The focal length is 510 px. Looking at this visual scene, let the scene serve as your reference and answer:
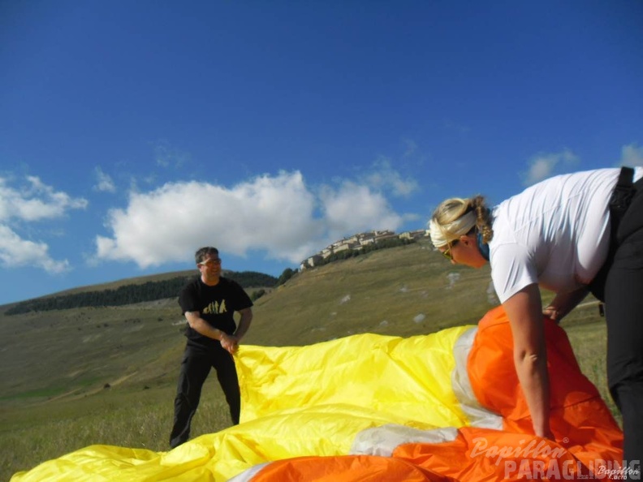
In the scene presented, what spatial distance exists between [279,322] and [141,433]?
218 feet

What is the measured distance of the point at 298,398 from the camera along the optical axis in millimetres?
4691

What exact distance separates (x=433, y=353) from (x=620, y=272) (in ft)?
5.58

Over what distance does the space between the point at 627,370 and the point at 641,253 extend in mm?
566

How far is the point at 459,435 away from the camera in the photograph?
3139mm

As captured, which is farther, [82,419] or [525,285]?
[82,419]

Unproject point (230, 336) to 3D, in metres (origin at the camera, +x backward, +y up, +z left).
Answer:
(-5.68, -1.06, 1.01)

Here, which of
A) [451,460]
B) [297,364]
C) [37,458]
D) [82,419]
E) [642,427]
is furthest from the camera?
[82,419]

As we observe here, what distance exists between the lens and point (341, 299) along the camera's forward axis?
77375 mm

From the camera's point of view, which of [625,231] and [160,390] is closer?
[625,231]

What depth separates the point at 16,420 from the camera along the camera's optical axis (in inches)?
1104

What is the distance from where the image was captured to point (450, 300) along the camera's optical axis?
5719cm

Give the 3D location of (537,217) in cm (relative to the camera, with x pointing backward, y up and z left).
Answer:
(-271, 13, -114)

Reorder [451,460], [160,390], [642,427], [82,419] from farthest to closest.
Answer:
1. [160,390]
2. [82,419]
3. [451,460]
4. [642,427]

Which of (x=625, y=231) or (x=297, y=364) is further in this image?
(x=297, y=364)

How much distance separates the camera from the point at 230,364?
5859mm

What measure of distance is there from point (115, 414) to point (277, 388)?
7401 mm

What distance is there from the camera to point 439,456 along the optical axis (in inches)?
116

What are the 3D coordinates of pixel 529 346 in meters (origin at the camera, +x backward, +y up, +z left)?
(-2.69, -0.56, -1.09)

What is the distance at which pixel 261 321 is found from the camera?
76875 mm

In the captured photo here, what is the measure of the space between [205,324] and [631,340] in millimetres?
4164

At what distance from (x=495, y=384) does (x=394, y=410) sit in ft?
3.09

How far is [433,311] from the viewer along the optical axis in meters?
54.9
